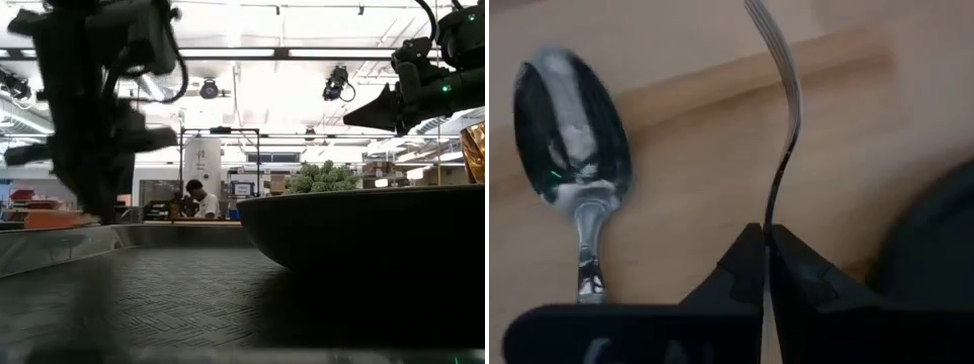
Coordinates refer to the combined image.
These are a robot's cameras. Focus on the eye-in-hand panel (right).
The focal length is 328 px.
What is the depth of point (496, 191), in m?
0.123
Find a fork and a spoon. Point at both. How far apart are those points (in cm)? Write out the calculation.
Fork: at (794, 109), depth: about 13.0 cm
Spoon: at (574, 141), depth: about 11.1 cm
Difference across the image: about 8.0 cm
Depth difference = 13.0 - 11.1 = 1.9 cm
Distance = sqrt(difference across the image^2 + depth difference^2) = sqrt(8.0^2 + 1.9^2) = 8.2 cm
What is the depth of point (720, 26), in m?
0.127
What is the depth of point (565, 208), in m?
0.121
